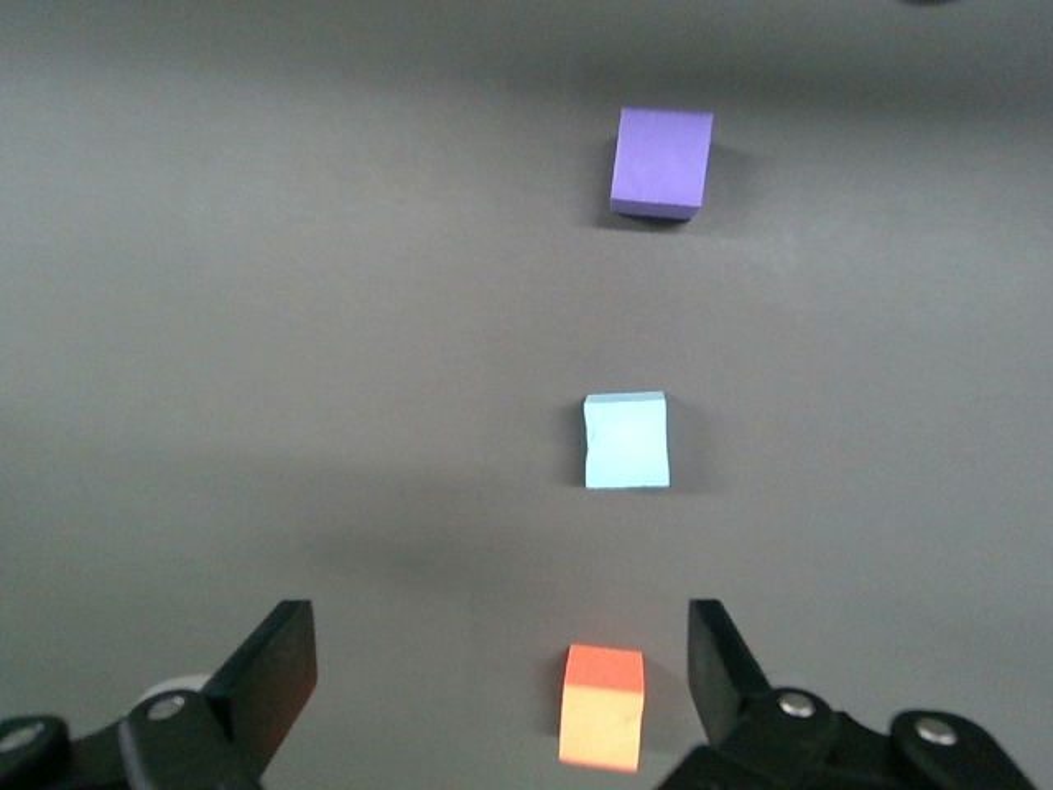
Cutting away the image from the bottom up, is the purple block at (663, 144) gone before the blue block at (627, 456)? no
If paint floods the photo upward from the bottom, does the purple block at (663, 144) stay clear of it longer than the blue block at (627, 456)? yes
